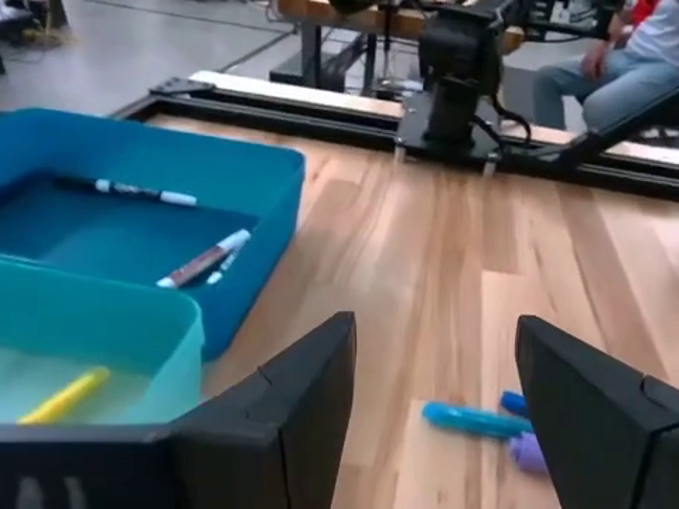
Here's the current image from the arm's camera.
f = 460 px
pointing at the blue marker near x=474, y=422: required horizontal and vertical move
right by 3.1 cm, then down by 12.5 cm
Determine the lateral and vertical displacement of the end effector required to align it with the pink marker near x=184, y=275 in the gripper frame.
left by 16.8 cm, then down by 6.7 cm
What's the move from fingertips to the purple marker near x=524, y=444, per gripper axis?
right by 5.6 cm, then down by 12.7 cm, then forward by 10.6 cm
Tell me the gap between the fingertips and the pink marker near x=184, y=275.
27.4 cm
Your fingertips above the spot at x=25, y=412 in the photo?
yes
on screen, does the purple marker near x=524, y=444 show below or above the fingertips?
below
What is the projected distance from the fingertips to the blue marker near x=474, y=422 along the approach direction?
12.2 cm
